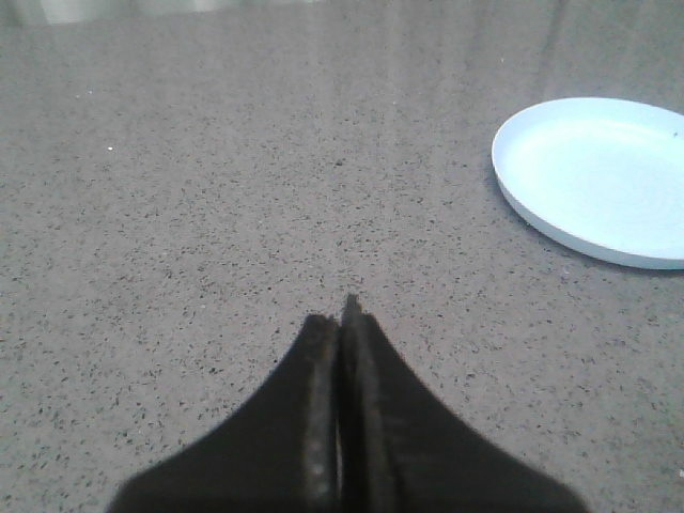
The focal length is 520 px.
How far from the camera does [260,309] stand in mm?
308

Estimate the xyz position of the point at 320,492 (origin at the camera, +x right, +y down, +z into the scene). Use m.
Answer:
(-0.003, 0.029, 0.059)

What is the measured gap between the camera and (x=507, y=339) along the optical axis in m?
0.29

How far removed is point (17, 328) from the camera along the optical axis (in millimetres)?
302

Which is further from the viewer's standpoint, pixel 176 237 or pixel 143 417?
pixel 176 237

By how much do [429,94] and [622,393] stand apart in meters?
0.31

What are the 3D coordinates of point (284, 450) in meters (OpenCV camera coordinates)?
(-0.007, 0.027, 0.066)

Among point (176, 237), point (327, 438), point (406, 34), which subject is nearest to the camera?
point (327, 438)

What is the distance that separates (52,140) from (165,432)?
11.97 inches

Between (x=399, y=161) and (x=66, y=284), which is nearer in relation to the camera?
(x=66, y=284)

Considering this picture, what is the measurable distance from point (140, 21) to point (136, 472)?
553mm

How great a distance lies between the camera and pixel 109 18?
641 mm

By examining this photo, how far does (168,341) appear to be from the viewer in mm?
293

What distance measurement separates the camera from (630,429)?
251mm

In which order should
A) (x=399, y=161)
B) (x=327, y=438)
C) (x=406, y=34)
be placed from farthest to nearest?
(x=406, y=34) > (x=399, y=161) > (x=327, y=438)

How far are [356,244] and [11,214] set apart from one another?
24.8 centimetres

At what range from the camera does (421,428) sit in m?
0.07

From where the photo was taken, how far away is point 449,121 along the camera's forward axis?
45.4 cm

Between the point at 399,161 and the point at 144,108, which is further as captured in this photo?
the point at 144,108

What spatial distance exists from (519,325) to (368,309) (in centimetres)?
8.5

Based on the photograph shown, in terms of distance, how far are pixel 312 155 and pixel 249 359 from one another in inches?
7.56

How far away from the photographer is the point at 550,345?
0.936ft

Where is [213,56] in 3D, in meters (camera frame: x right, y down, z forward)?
(-0.137, -0.187, 0.559)
